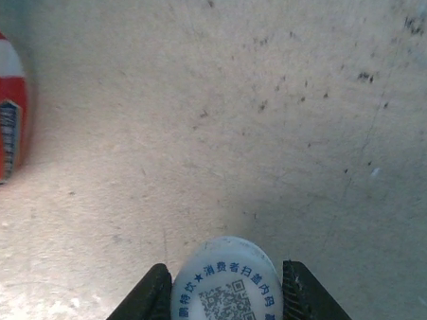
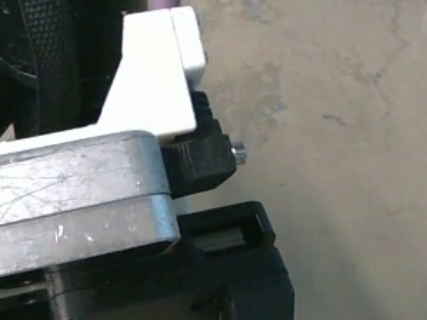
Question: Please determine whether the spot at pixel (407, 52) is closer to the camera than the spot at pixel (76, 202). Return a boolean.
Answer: false

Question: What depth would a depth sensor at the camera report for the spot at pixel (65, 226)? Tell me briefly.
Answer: Around 100 millimeters.

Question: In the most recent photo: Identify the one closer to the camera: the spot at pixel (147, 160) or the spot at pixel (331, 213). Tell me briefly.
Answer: The spot at pixel (147, 160) is closer.

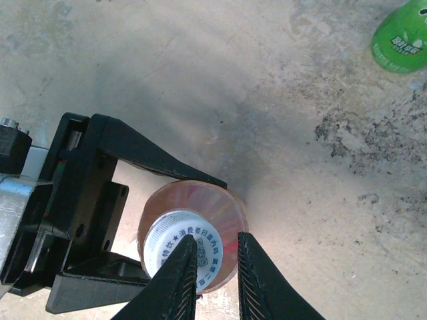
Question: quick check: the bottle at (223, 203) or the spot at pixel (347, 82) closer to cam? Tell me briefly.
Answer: Going with the bottle at (223, 203).

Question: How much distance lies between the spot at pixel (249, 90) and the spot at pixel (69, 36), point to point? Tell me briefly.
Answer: Around 248 millimeters.

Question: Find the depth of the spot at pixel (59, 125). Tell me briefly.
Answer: The spot at pixel (59, 125) sits about 151 millimeters away.

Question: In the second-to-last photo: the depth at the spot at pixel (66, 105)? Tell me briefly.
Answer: Depth: 177 millimeters.

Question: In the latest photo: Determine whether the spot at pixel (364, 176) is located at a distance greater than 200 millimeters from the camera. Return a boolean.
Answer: true

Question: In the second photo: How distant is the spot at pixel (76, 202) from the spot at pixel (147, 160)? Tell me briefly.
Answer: It's about 16 millimeters.

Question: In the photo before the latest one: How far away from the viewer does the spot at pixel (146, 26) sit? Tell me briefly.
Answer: 126 millimeters or so.

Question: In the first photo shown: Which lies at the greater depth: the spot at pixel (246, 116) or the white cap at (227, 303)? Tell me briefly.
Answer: It would be the spot at pixel (246, 116).

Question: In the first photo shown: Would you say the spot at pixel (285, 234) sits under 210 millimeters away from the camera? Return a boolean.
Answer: true

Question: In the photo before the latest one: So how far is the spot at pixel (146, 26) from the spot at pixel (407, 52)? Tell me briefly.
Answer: Approximately 526 millimeters.

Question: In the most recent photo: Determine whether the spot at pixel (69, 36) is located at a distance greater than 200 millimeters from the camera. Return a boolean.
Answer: true

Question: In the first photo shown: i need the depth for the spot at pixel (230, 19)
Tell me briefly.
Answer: About 133 millimeters.

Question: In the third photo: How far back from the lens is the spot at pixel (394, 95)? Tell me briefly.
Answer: I'd say 293 millimeters.

